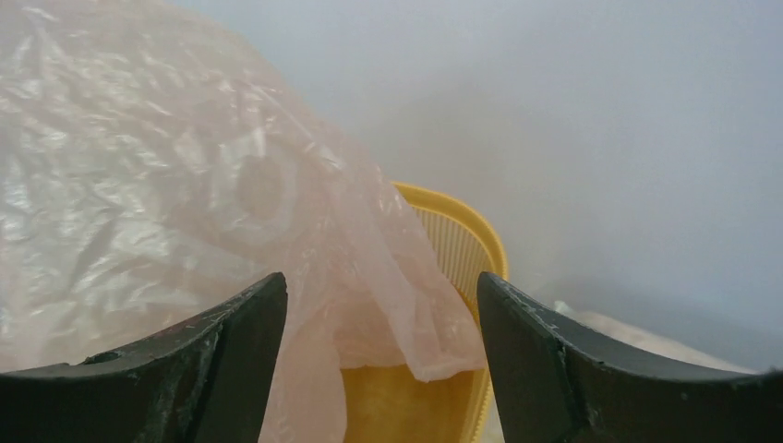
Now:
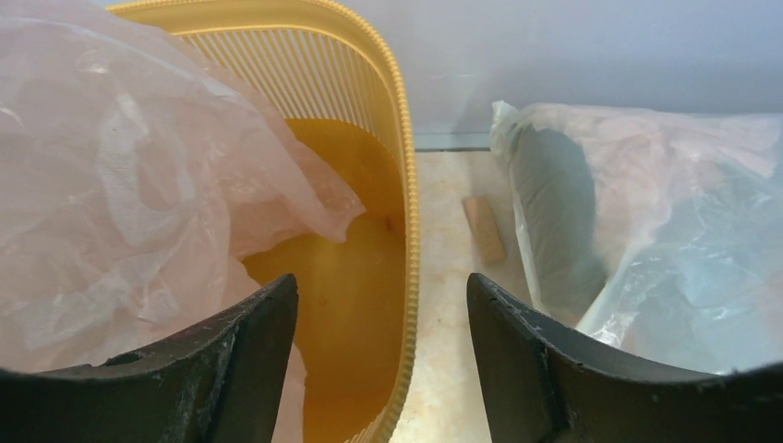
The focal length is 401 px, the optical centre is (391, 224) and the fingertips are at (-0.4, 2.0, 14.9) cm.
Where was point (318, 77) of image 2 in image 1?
[446, 254]
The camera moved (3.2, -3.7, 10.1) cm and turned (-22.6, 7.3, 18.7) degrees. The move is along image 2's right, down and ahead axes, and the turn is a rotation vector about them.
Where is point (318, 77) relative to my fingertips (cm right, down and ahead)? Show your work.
Same point in image 1: (446, 254)
Lens distortion: small
Without the rotation = (446, 254) rotated by (22.6, -7.3, -18.7) degrees = (377, 82)
Shift in x = 377 − 318 = 59 px
Pixels from centre = 377 − 391 = -14 px
Depth = (focal length × move right − pixels from centre × move ahead) ÷ shift = (401 × 3.2 − (-14) × 10.1) ÷ 59 = (1283.2 − (-141.4)) ÷ 59 = 1424.6 ÷ 59 = 24.1 cm
Right of the camera = (x − centre x) × depth ÷ focal length = (318 − 391) × 24.1 ÷ 401 = -4.4 cm
Down from the camera = (y − centre y) × depth ÷ focal length = (77 − 224) × 24.1 ÷ 401 = -8.8 cm
From the fingertips = (right, down, depth) − fingertips = (-4.4, -8.8, 24.1) − (-0.4, 2.0, 14.9) = (-4.0, -10.8, 9.2) cm
If I closed now, would that point be between the fingertips? no
